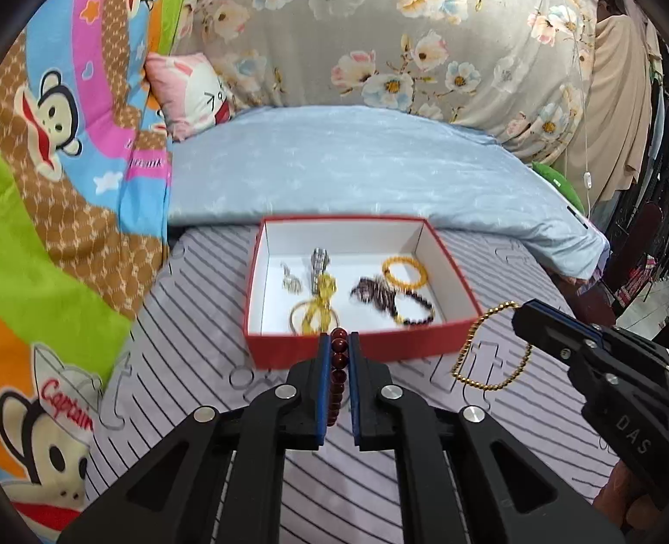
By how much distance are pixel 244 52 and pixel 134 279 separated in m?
0.97

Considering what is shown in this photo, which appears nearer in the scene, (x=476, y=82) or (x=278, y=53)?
(x=278, y=53)

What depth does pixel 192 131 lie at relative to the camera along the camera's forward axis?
695mm

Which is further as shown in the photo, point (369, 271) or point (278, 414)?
point (369, 271)

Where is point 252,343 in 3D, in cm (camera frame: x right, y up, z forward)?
(-7.0, -6.1, 21.3)

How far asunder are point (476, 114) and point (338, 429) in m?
1.30

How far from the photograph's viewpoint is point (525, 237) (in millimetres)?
479

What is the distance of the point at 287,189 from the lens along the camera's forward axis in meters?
0.45

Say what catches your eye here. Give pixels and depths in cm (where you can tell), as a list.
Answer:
- dark red bead bracelet (338, 371)
- gold bead bracelet (471, 335)
- red box (450, 267): 29.9 cm
- striped mat (187, 336): 26.4 cm

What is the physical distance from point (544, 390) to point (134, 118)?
94.5 centimetres

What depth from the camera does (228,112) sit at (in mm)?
873

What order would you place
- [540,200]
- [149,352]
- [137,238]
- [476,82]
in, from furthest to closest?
[476,82] → [540,200] → [137,238] → [149,352]

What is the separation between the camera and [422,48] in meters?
0.75

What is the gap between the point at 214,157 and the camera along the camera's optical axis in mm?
557

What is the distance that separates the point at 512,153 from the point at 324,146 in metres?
1.00

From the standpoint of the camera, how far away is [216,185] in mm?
453

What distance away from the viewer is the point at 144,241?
13.95 inches

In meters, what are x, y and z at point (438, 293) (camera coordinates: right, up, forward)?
(0.136, -0.028, 0.331)
